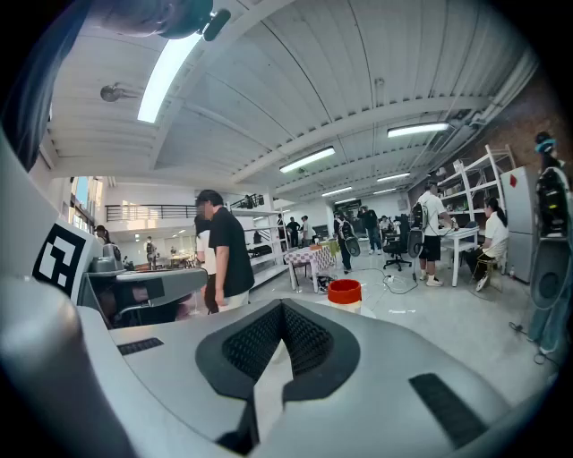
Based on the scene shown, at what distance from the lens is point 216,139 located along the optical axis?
1.78m

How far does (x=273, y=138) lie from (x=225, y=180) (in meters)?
1.64

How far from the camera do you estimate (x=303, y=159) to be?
2.32 metres

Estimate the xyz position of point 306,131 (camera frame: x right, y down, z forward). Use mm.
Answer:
(399, -1747, 2005)

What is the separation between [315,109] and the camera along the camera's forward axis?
1.51 m

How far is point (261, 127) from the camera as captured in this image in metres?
1.77

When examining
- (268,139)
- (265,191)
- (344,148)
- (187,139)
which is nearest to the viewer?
(187,139)

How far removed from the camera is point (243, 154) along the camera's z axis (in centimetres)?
238.1

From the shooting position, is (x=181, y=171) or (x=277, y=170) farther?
(x=277, y=170)

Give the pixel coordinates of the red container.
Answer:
(346,290)

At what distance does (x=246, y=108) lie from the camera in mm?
1354

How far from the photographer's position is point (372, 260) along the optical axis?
323.5 centimetres

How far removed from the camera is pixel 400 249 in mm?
2333

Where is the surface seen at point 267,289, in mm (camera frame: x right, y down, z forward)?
(-354, 1236, 2797)

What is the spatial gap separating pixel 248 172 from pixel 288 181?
1693 mm

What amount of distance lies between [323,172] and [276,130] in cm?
227.4

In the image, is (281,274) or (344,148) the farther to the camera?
(281,274)

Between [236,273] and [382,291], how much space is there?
2.19m
